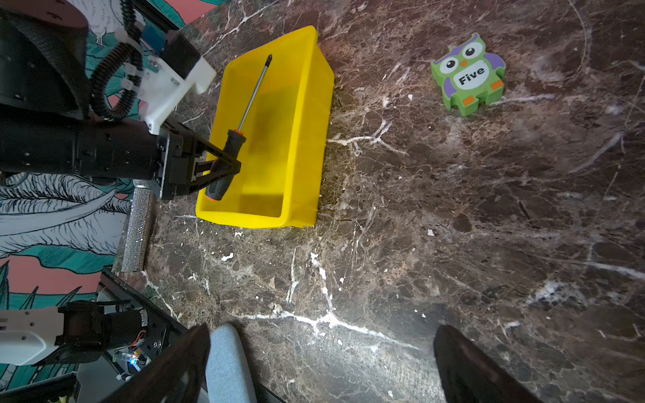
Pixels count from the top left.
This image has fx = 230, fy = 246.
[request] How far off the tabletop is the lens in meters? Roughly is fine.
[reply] about 0.26m
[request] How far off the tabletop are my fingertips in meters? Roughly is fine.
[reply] about 0.18m
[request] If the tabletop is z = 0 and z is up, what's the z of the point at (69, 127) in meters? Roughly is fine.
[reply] about 0.23m
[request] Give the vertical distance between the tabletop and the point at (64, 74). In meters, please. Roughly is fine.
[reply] about 0.24m
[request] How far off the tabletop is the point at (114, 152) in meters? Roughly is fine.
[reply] about 0.20m
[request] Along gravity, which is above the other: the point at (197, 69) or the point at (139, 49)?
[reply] the point at (139, 49)
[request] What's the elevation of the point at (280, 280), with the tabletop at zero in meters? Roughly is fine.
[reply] about 0.00m
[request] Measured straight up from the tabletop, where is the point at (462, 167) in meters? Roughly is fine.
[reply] about 0.00m
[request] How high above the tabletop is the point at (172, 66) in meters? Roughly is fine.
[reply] about 0.18m
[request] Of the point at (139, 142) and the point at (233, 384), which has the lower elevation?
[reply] the point at (233, 384)
